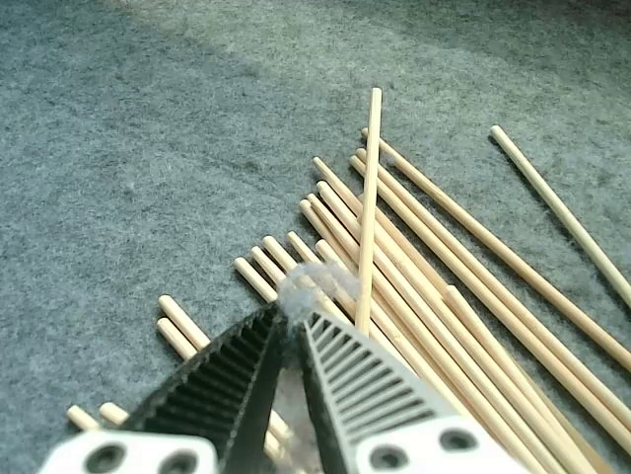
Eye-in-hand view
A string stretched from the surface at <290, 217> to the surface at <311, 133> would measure 54 mm.
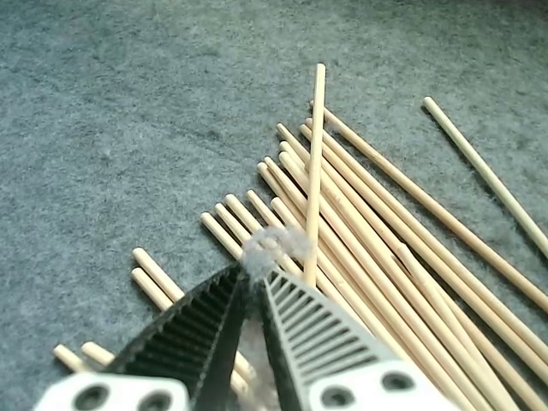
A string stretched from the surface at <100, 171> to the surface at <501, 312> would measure 207 mm.
